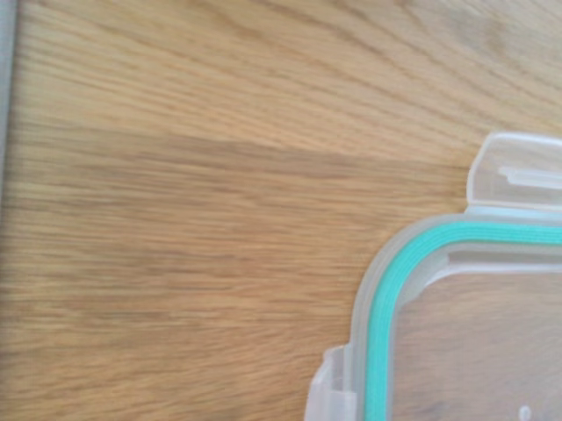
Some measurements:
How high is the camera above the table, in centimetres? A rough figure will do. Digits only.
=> 14
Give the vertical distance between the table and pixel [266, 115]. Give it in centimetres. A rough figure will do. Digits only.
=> 0
